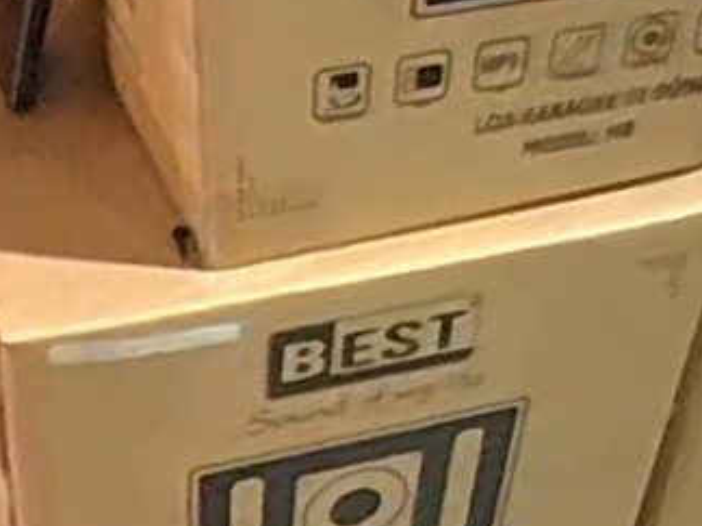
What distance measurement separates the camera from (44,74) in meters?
0.802

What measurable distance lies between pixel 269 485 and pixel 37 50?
0.838 feet

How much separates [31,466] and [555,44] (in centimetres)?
32.3

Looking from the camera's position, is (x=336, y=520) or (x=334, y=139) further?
(x=336, y=520)

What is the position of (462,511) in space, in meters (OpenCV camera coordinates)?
(0.067, 0.148, 0.883)

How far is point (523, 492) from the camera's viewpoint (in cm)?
90.8

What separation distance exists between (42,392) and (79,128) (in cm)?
16.9

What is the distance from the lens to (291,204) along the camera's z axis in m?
0.710

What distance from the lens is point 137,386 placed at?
0.710 m

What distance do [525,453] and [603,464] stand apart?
76mm

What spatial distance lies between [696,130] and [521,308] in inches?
5.08

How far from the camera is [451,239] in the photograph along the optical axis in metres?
0.744

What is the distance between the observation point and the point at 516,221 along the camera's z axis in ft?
2.499

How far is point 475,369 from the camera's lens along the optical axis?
798 mm

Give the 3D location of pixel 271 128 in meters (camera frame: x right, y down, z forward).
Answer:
(-0.035, -0.059, 0.676)

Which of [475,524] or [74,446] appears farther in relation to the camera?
[475,524]

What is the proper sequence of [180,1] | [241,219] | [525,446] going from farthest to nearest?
[525,446], [241,219], [180,1]

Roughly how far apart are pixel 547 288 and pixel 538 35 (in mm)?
145

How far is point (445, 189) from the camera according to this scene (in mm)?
734

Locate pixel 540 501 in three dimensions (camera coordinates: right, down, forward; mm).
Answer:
(118, 148, 924)

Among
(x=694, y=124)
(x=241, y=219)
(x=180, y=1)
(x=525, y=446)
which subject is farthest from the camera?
(x=525, y=446)

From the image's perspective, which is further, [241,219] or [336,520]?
[336,520]

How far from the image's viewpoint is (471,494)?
0.874 m
